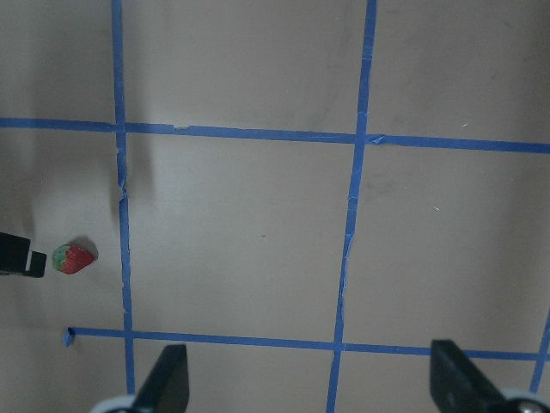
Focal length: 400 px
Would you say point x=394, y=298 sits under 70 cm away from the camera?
Yes.
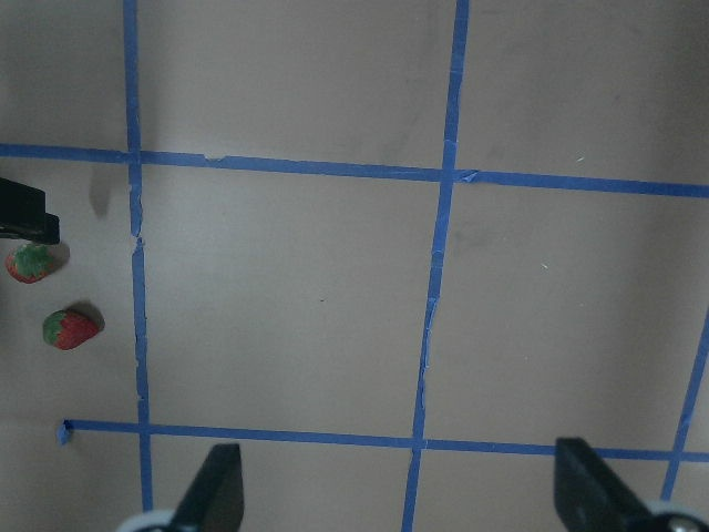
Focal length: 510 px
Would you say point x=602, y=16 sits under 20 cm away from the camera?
No.
